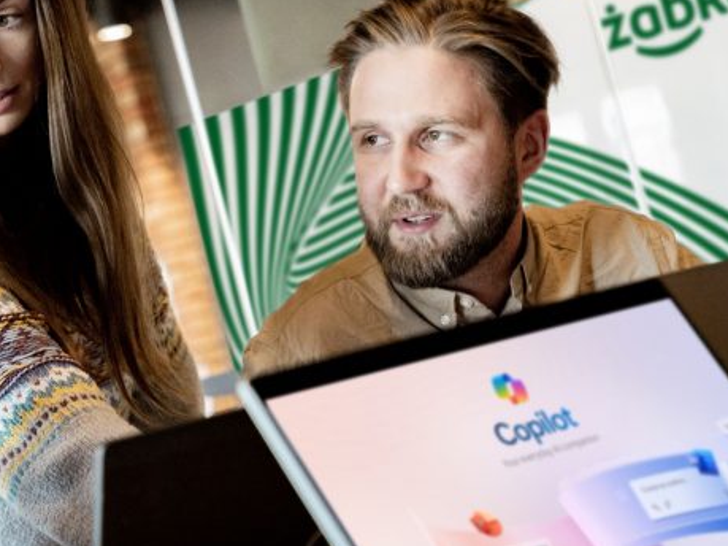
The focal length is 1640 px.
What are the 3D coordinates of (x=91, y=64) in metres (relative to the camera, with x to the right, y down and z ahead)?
(-0.36, -0.28, 2.14)

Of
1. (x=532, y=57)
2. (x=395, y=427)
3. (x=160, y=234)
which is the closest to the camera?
(x=395, y=427)

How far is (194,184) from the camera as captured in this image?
4353mm

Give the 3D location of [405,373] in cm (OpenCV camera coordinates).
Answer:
(3, 7, 114)

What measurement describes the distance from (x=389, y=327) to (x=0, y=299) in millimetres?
634

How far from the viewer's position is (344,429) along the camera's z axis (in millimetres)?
1089

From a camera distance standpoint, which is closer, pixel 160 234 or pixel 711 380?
pixel 711 380

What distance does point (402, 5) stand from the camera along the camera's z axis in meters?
2.50

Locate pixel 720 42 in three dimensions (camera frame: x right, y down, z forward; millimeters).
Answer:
(1308, -852, 6155)

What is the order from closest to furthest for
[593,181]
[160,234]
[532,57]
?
[532,57] → [160,234] → [593,181]

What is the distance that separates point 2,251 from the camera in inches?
77.8

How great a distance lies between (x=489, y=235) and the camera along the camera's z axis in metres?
2.36

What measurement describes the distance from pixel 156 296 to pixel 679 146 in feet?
13.6

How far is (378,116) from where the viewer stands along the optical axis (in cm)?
246

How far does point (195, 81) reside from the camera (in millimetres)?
4352

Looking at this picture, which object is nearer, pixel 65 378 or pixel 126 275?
pixel 65 378

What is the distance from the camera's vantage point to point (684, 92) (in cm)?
607

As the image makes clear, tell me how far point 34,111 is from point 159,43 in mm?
2219

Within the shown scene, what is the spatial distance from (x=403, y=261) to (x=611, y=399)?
1094mm

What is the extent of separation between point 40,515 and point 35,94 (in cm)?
66

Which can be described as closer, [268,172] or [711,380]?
[711,380]

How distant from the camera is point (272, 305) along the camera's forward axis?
4366mm

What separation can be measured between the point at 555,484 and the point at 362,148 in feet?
4.49
